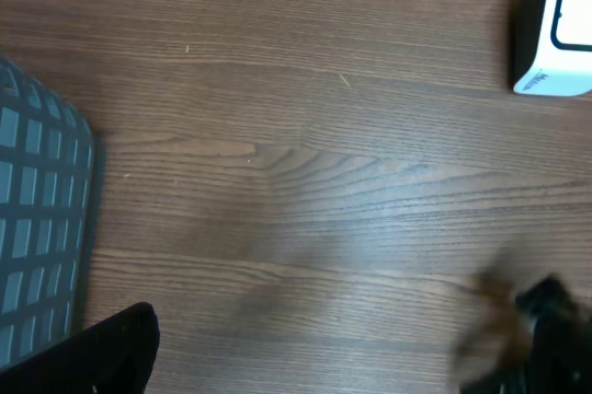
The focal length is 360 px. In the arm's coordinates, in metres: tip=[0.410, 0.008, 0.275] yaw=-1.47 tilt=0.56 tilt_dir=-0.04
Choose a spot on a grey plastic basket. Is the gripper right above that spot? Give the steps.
Grey plastic basket: at (41, 138)
Going straight down, the gripper lands at: (316, 256)
Gap right in the picture ≈ -0.212 m
Gap up in the picture ≈ 0.093 m
Picture right, in the arm's axes = (cos(yaw), sin(yaw)) = (cos(-1.47), sin(-1.47)) = (0.101, -0.995)
Picture up, in the arm's axes = (-sin(yaw), cos(yaw)) = (0.995, 0.101)
Move = gap right * picture right + gap up * picture up = -0.212 * (0.101, -0.995) + 0.093 * (0.995, 0.101) = (0.071, 0.220) m
Goal = tip + move = (0.410, 0.008) + (0.071, 0.220) = (0.481, 0.228) m
Distance to move = sqrt(0.071^2 + 0.220^2) = 0.231 m
Lined up (within 0.02 m)? 0.231 >= 0.02, so no
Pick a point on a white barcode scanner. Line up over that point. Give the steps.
White barcode scanner: at (570, 31)
Going straight down, the gripper lands at: (316, 256)
Gap right in the picture ≈ 0.242 m
Gap up in the picture ≈ 0.225 m
Picture right, in the arm's axes = (cos(yaw), sin(yaw)) = (cos(-1.47), sin(-1.47)) = (0.101, -0.995)
Picture up, in the arm's axes = (-sin(yaw), cos(yaw)) = (0.995, 0.101)
Move = gap right * picture right + gap up * picture up = 0.242 * (0.101, -0.995) + 0.225 * (0.995, 0.101) = (0.248, -0.218) m
Goal = tip + move = (0.410, 0.008) + (0.248, -0.218) = (0.658, -0.210) m
Distance to move = sqrt(0.248^2 + (-0.218)^2) = 0.330 m
Already lined up (within 0.02 m)? 0.330 >= 0.02, so no
